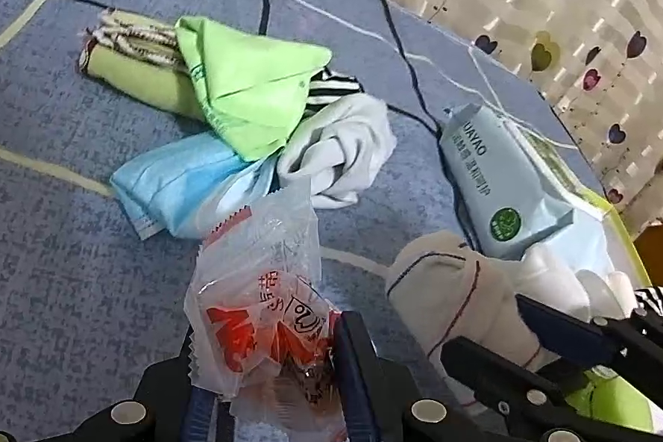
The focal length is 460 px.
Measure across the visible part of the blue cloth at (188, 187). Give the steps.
Physical size: about 5.7 cm
Opposite edges: (129, 218), (243, 159)
Size in the image = sqrt((243 - 129)^2 + (218 - 159)^2) = 128 px
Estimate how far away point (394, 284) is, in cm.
20.5
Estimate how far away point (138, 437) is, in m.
0.073
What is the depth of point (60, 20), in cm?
26.1
